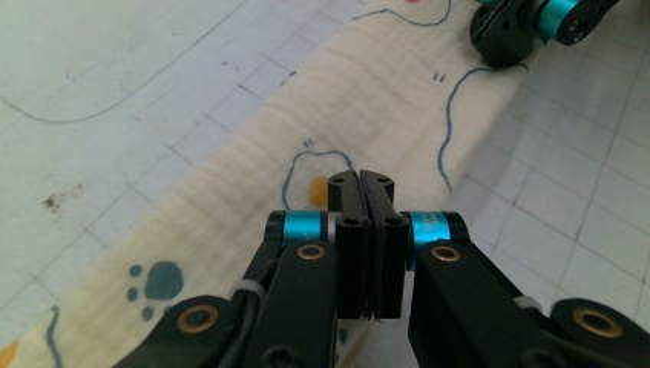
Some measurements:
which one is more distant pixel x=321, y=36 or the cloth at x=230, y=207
pixel x=321, y=36
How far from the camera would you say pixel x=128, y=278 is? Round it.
about 8 centimetres
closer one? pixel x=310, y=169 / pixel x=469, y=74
pixel x=310, y=169
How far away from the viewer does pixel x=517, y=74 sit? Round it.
about 13 centimetres
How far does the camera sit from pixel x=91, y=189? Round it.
about 12 centimetres
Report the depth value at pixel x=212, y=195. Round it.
about 10 centimetres
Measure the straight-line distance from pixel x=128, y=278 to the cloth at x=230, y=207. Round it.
about 3 centimetres
